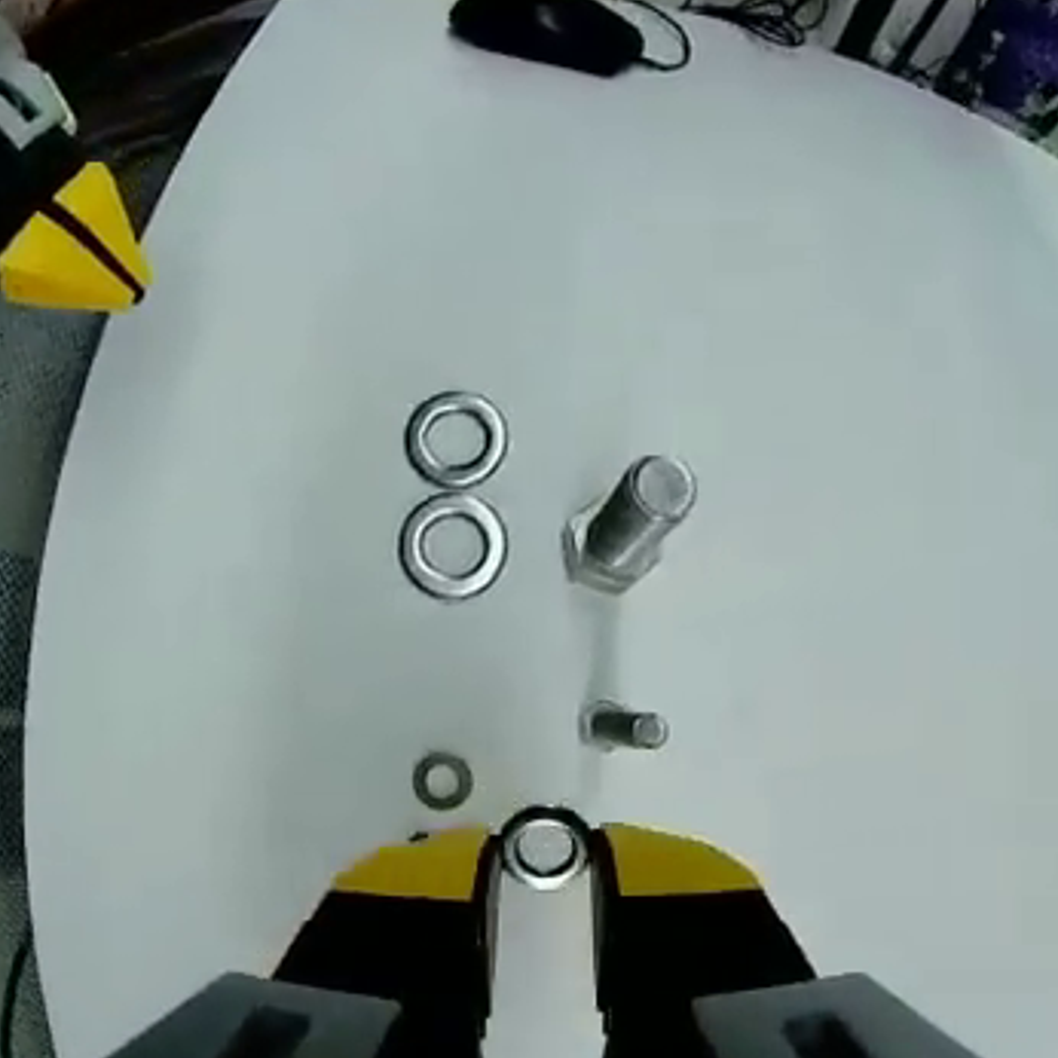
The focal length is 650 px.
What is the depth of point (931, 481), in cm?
24.3
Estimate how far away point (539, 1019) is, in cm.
18.3
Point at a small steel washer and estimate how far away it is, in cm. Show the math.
Location: (460, 402)
Edge pixels: (408, 440), (506, 440)
Apparent size = 506 − 408 = 98 px
Real size ≈ 3.5 cm
Distance from the camera = focal length × real size ÷ apparent size = 650 × 3.5 ÷ 98 = 23.2 cm
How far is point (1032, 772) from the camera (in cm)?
21.6
